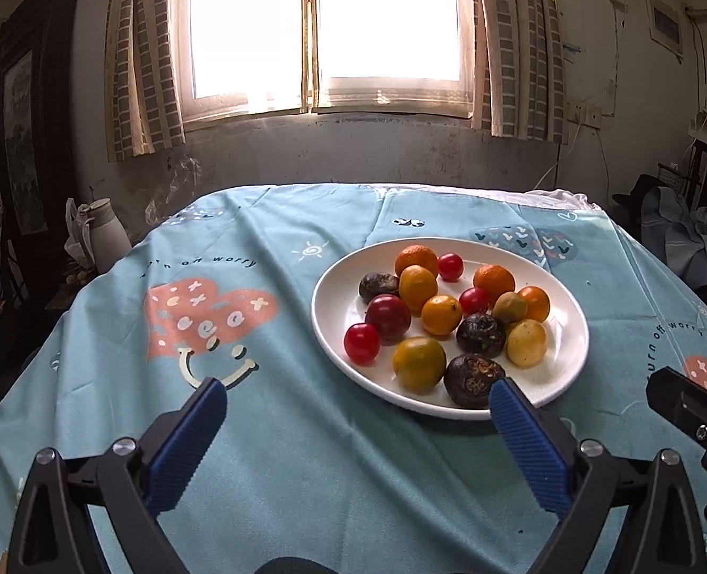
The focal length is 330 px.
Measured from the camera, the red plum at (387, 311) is 0.258 meters away.
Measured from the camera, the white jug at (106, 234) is 0.739 meters away.
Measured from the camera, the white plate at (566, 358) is 0.226 meters away.
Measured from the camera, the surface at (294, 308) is 0.306 meters away.
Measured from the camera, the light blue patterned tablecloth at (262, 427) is 0.209 meters away.
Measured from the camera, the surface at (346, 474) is 0.181 meters away.
